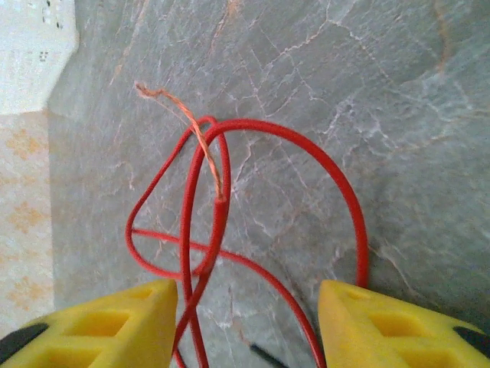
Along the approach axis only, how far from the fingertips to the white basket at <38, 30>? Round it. 29 cm
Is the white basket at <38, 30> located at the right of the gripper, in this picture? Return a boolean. false
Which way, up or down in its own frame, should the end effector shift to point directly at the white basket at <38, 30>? up
